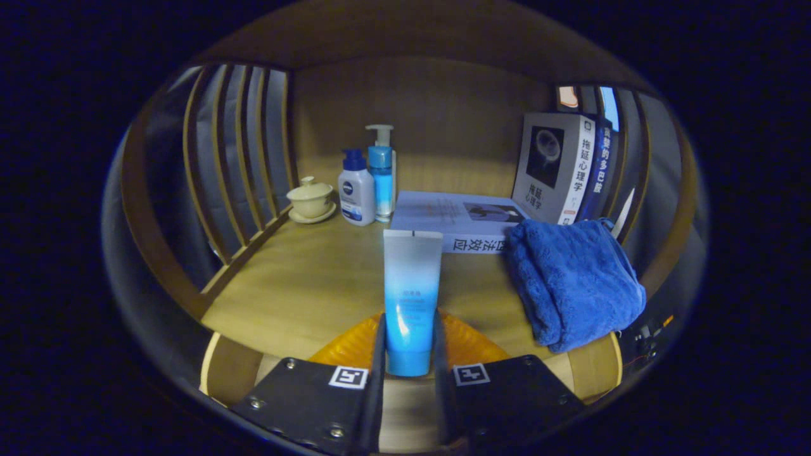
To swap the upright book at column 554, row 168 and the pump bottle at column 382, row 177, which way should someone at the camera slide the upright book at column 554, row 168, left or right?
left

To push the flat book at column 453, row 218 away from the cup, should I put my hand on the left or right side of the flat book at column 453, row 218, as seen from the camera?
left

Is the upright book at column 554, row 168's pixel column index in the image higher than the tube's?
yes

If a depth cutoff kept only the closer of the cup and the tube, would the cup be kept?
no

Cutting the photo along a vertical line between the flat book at column 453, row 218 and the cup, which half, right or left, would the flat book at column 453, row 218 end up in?
right

If the arm drove the camera straight at either of the tube or the flat book at column 453, row 218 at the same speed, which would leave more time to stop before impact?
the flat book

